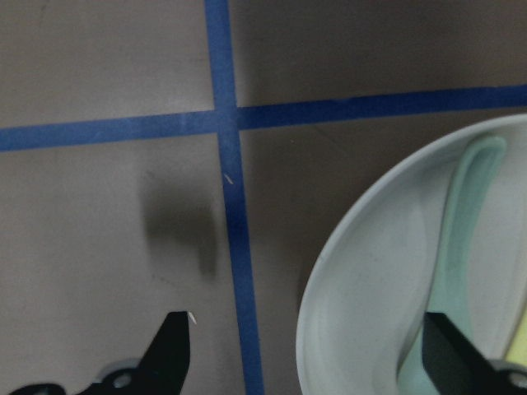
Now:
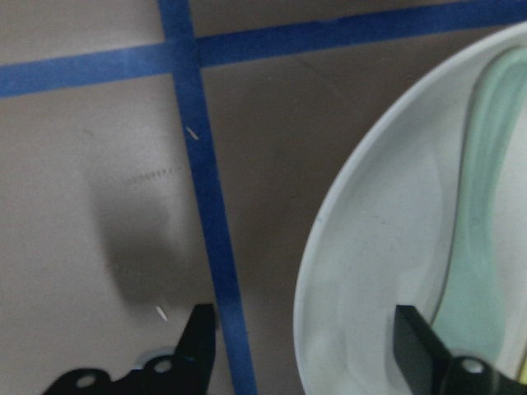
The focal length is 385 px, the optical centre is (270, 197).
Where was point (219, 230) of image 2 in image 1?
[243, 255]
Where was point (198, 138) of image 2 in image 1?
[232, 183]
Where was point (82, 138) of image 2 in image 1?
[145, 177]
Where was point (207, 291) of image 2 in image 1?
[229, 303]
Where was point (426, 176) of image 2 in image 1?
[415, 224]
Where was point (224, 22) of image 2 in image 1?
[260, 97]
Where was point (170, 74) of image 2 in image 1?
[215, 133]
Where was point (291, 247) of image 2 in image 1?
[300, 273]
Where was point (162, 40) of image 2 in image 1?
[212, 108]
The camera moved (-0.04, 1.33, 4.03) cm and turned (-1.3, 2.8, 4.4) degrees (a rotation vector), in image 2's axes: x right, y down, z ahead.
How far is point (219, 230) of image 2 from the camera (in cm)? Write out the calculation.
Match in image 1: (243, 255)
Lens distortion: small
Corrected for the turn = (243, 255) rotated by (1.3, -2.8, -4.4) degrees = (228, 249)
Shift in y = 249 - 230 = 19 px
Pixels from centre = 249 - 197 = 52 px
Depth = (focal length × move down - pixels from centre × move ahead) / shift = (385 × 1.33 - 52 × 4.03) / 19 = (512.05 - 209.56) / 19 = 302.49 / 19 = 15.9 cm
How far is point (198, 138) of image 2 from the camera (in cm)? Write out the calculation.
Match in image 1: (232, 183)
Lens distortion: small
Corrected for the turn = (232, 183) rotated by (1.3, -2.8, -4.4) degrees = (212, 178)
Shift in y = 178 - 138 = 40 px
Pixels from centre = 178 - 197 = -19 px
Depth = (focal length × move down - pixels from centre × move ahead) / shift = (385 × 1.33 - (-19) × 4.03) / 40 = (512.05 - (-76.57)) / 40 = 588.62 / 40 = 14.7 cm
